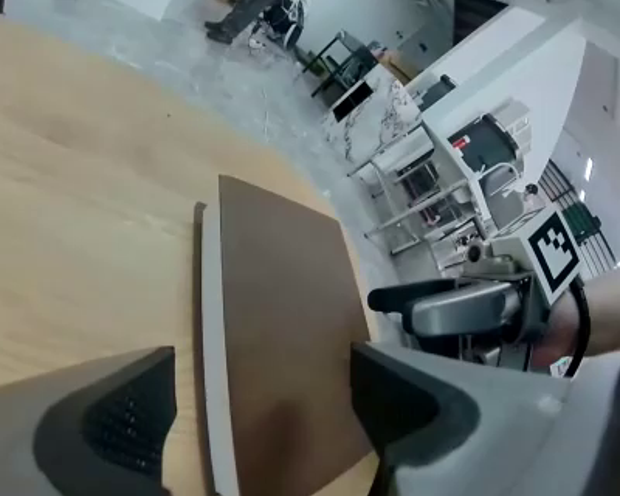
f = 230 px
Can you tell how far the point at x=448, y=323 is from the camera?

About 0.17 m.

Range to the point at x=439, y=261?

About 1.75 m.

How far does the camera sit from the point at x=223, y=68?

About 1.29 m.

